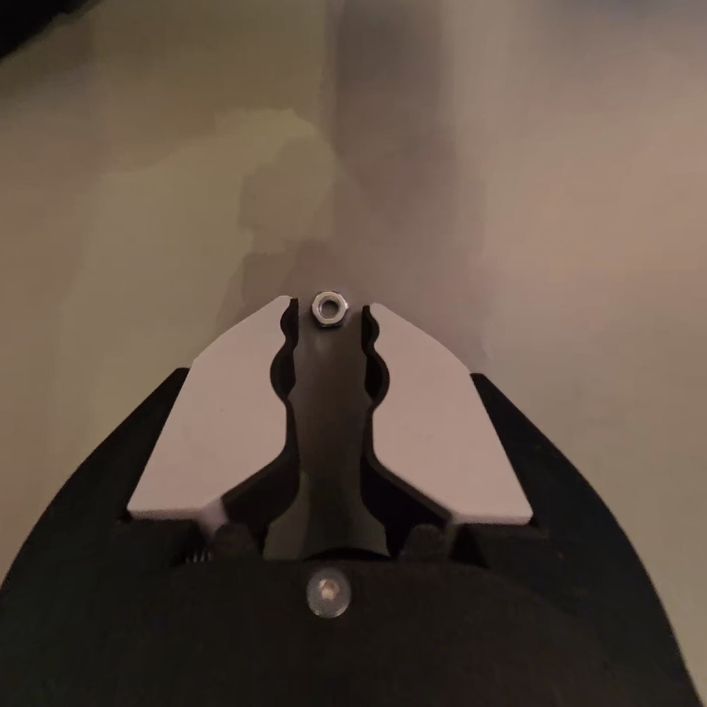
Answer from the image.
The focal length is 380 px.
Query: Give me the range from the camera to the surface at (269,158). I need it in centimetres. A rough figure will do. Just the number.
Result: 15
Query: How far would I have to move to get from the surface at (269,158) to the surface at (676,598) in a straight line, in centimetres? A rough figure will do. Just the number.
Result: 22
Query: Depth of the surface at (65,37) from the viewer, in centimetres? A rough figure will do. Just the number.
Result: 16
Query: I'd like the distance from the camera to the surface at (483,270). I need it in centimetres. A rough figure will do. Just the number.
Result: 15
